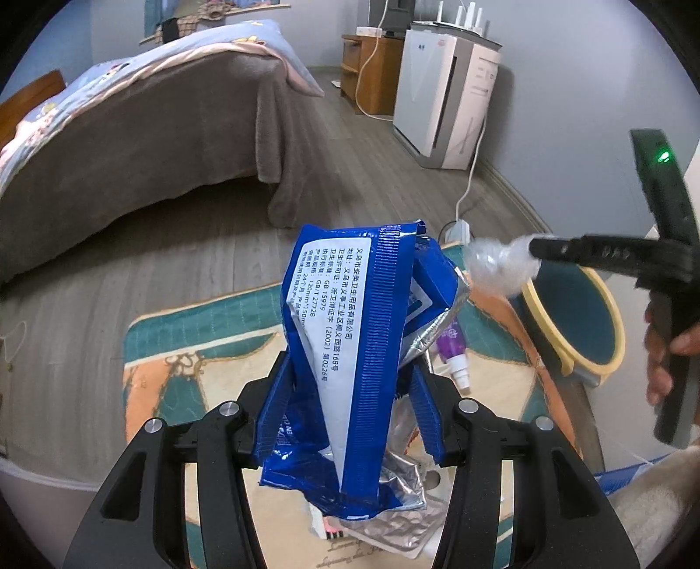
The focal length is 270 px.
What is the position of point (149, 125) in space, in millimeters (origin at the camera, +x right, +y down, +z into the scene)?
(-487, -399, 424)

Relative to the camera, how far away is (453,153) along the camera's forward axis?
941mm

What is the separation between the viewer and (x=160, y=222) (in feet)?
2.354

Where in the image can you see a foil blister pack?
(393, 529)

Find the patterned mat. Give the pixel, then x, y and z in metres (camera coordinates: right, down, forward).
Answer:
(197,341), at (-0.175, 0.059, 0.269)

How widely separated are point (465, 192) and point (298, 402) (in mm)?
1015

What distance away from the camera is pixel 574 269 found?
0.385 meters

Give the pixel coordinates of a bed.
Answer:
[131,131]

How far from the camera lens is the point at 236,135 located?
1.687ft

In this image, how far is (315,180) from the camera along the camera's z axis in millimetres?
867

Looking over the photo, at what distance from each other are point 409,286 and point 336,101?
6.113ft

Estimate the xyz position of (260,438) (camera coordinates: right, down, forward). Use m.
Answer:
(-0.026, 0.042, 0.065)

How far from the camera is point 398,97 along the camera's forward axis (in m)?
1.010

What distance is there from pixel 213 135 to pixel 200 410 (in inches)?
22.86

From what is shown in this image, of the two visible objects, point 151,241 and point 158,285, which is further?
point 151,241

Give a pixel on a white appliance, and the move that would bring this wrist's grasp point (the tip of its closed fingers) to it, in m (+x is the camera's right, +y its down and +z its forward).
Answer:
(442, 96), offset (0.323, -0.714, 0.600)

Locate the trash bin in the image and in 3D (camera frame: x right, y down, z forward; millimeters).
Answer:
(577, 315), at (458, 52, 399)

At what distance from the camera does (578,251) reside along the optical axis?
13.5cm

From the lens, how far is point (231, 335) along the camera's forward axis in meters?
0.279

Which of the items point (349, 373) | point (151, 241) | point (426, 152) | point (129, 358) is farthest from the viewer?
point (426, 152)

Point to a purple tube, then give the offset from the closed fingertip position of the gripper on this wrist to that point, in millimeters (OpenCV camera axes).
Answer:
(453, 345), offset (113, 27, 146)

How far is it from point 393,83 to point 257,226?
45.56 inches

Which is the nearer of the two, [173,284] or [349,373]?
[349,373]
